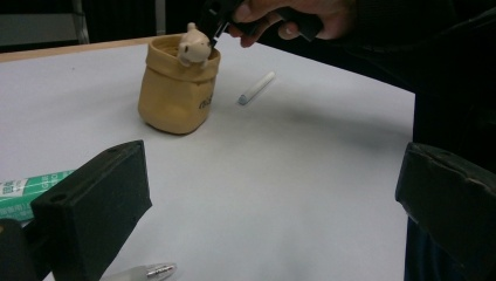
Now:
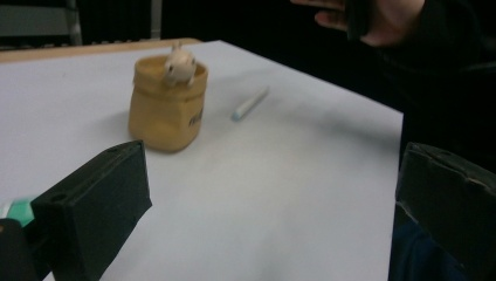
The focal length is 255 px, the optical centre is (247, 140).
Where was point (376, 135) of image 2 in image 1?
[386, 115]
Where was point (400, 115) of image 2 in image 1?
[412, 96]
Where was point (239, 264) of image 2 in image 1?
[253, 234]
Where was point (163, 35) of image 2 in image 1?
[167, 33]
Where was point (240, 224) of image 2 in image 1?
[253, 199]
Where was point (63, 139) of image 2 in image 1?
[77, 126]
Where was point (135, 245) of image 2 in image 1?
[151, 219]
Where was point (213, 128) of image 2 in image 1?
[222, 112]
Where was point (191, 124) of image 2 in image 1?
[201, 107]
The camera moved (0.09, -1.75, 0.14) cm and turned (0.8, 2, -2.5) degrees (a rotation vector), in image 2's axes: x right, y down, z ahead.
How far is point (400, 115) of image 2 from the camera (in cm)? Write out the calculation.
Same point in image 1: (412, 96)
Lens distortion: small
Without the rotation = (412, 96) rotated by (-0.8, -2, 2.5) degrees = (401, 107)
Parallax in y = 107 - 115 = -8 px, too small to triangulate
Depth ~ 54.1 cm
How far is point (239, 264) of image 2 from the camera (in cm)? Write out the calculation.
Same point in image 1: (253, 234)
Lens distortion: small
Without the rotation = (253, 234) rotated by (-0.8, -2, 2.5) degrees = (240, 238)
Parallax in y = 238 - 264 = -26 px
Pixels from centre = 238 - 140 = 98 px
Depth = (focal length * move down - pixels from centre * move ahead) / parallax = (255 * (-1.75) - 98 * 0.14) / (-26) = (-446.25 - 13.72) / (-26) = -459.97 / (-26) = 17.7 cm
